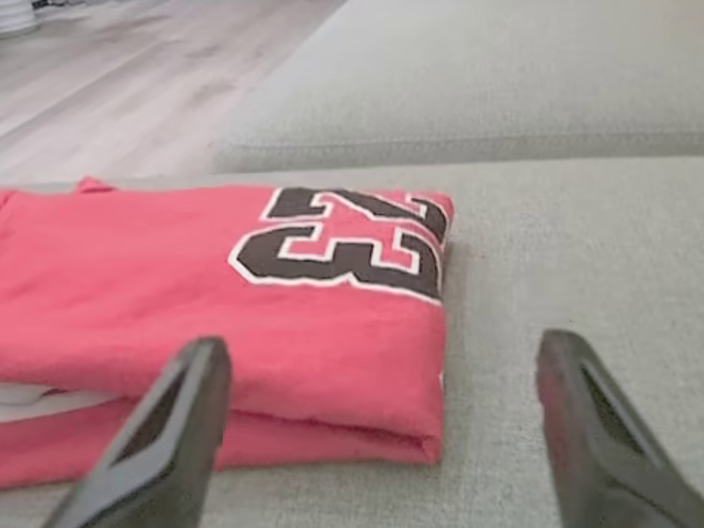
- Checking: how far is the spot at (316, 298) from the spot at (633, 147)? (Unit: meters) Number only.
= 0.433
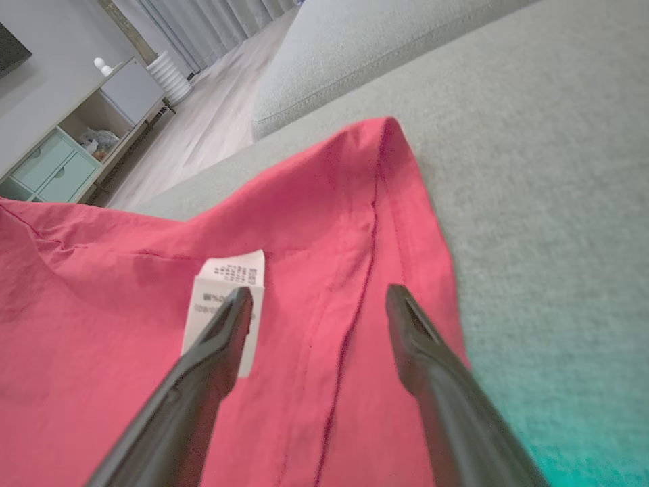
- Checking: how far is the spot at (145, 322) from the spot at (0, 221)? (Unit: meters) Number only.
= 0.132
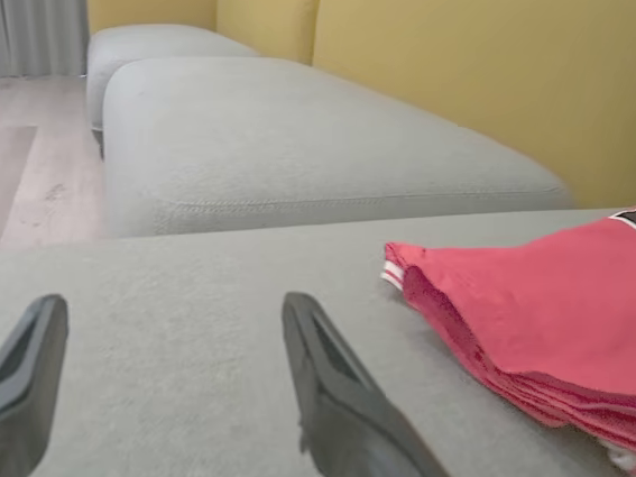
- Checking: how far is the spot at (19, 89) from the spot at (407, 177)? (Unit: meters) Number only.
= 2.757
